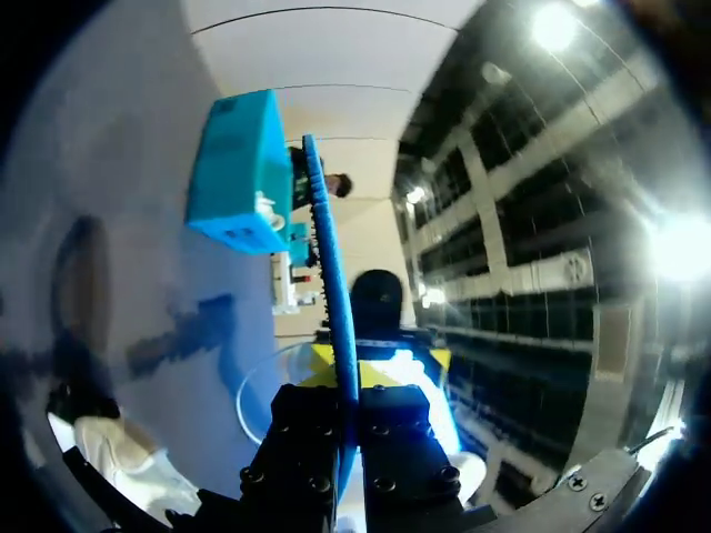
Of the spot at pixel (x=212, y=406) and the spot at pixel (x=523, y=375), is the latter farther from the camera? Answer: yes
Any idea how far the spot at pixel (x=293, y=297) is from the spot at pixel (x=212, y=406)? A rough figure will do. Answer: roughly 5 feet
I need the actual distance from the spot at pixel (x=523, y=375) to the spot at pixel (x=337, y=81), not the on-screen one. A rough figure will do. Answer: roughly 16 feet
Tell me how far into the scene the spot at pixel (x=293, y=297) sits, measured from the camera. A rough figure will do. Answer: roughly 6 feet
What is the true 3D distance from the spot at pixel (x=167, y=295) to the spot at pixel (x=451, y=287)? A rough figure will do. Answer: roughly 19 feet
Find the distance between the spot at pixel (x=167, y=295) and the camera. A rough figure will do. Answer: roughly 1 foot
